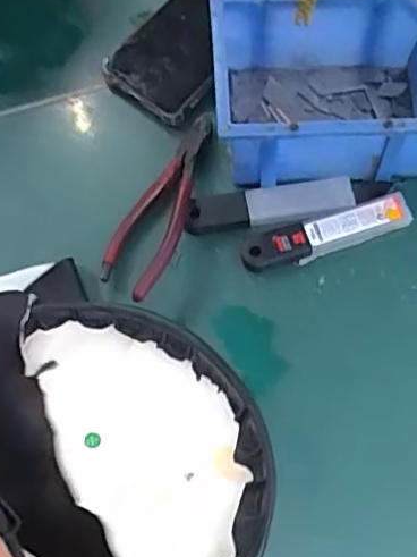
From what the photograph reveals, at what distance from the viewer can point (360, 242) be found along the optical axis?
1.571 feet

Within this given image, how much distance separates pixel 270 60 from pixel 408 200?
0.522 ft

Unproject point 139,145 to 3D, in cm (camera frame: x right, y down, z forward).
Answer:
(-5.1, -10.2, 53.9)

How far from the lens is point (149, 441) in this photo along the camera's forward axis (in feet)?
1.25

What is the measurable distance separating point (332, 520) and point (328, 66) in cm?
35.3

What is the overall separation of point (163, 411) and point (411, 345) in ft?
0.62

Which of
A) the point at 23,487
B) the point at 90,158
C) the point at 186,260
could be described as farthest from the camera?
the point at 90,158

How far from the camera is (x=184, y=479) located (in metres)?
0.37

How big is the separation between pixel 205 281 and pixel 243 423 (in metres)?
0.13

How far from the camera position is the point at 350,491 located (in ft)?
1.35

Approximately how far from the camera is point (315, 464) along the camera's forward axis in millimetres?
424

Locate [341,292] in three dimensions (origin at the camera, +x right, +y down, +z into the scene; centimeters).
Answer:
(10.0, 1.2, 46.8)

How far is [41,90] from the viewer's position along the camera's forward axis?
0.55 m

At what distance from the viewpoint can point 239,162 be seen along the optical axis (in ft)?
1.59

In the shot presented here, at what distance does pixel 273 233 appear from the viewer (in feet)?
1.57

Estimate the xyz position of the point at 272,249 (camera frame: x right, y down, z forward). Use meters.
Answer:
(0.049, -0.019, 0.473)

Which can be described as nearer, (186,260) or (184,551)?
(184,551)

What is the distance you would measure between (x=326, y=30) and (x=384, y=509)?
0.35 m

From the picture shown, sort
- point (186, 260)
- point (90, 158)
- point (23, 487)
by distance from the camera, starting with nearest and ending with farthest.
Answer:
point (23, 487) → point (186, 260) → point (90, 158)

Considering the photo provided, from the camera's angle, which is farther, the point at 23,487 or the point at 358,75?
the point at 358,75

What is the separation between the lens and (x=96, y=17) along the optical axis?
0.59 metres

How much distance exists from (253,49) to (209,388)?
27.9cm
